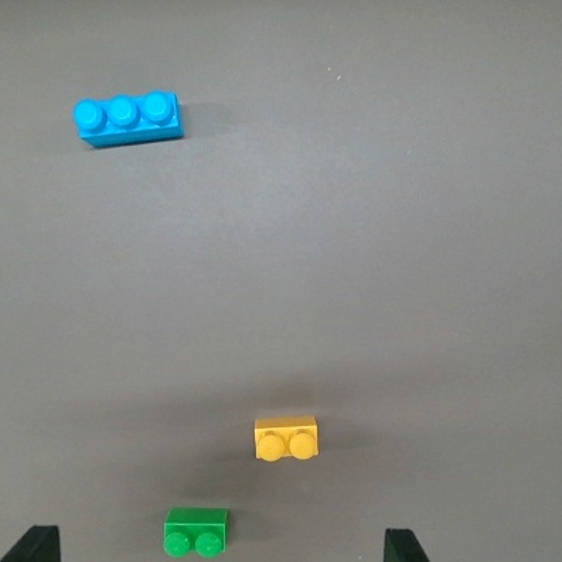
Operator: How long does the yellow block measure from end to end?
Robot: 6.2 centimetres or so.
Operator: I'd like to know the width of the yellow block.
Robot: Maybe 3.9 centimetres.
